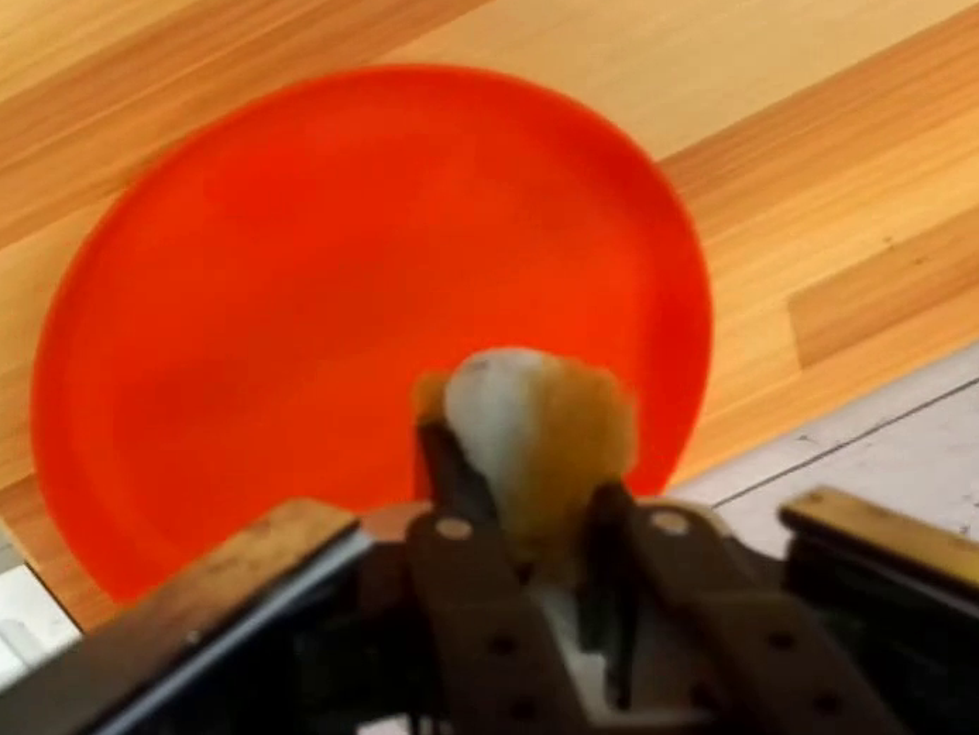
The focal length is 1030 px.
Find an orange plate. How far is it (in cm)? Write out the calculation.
Pixel: (312, 285)
Edges: (33, 379), (697, 239)
Size in the image = √((697 − 33)² + (379 − 239)²) = 679 px
True size ≈ 16.9 cm
Distance = focal length × true size / size in the image = 1030 × 16.9 / 679 = 25.6 cm
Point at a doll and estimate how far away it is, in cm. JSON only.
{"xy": [542, 426], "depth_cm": 15.3}
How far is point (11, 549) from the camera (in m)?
0.30
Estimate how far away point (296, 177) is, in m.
0.25
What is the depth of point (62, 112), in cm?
23.7
